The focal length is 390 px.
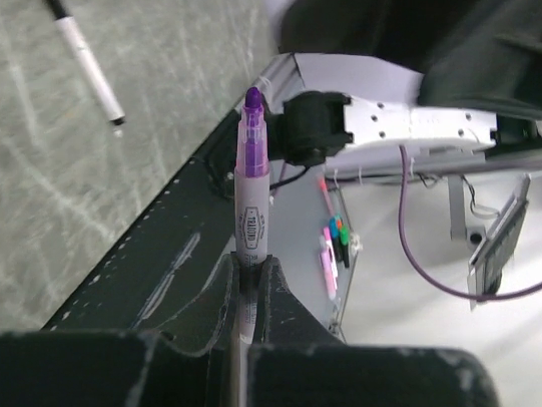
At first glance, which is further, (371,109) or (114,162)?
(371,109)

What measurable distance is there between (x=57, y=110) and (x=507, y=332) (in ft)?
4.262

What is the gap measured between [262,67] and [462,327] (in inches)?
40.16

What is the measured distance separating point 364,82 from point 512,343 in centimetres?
95.5

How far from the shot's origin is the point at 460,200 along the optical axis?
81.8cm

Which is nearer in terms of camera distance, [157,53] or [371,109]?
[157,53]

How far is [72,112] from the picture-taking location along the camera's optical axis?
1.070 feet

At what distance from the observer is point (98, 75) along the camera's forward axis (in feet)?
1.120

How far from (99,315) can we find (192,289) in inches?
4.73

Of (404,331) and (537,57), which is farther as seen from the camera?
(404,331)

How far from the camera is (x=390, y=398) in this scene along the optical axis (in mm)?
30

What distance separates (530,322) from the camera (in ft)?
3.608

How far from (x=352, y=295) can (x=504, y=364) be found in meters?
0.536

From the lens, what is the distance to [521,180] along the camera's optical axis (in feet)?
2.105

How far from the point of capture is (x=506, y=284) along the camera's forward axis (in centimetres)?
105.4

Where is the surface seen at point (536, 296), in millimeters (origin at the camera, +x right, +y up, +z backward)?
(721, -252, -1043)

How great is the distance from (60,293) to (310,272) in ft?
1.670

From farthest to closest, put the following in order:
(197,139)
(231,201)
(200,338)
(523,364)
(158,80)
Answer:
(523,364), (231,201), (197,139), (158,80), (200,338)

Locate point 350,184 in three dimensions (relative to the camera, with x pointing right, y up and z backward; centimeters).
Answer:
(17.3, 4.0, -86.0)

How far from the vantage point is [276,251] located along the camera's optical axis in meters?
0.628

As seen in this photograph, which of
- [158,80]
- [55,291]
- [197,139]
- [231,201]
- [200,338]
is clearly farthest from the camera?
[231,201]

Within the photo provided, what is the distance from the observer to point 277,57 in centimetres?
70.4

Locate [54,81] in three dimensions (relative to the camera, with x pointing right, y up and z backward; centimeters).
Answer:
(-17.2, 9.7, -31.3)
